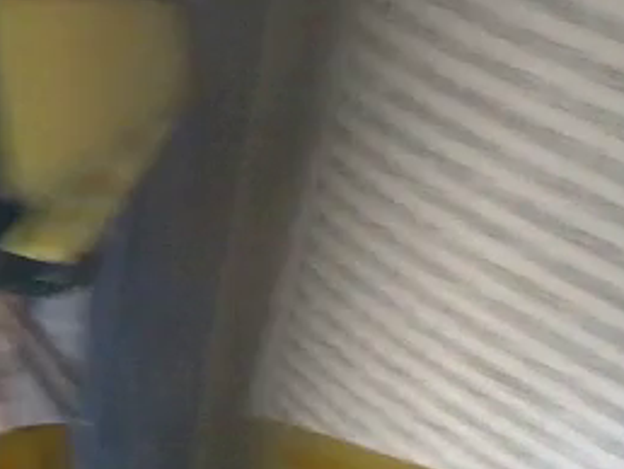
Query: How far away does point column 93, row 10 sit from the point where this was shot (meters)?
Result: 0.137
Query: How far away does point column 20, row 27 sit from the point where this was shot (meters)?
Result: 0.139
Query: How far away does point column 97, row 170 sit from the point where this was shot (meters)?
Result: 0.142
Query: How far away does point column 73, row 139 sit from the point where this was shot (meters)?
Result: 0.141
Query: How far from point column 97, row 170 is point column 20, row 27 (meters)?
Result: 0.025
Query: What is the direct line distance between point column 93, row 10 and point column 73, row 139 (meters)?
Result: 0.020
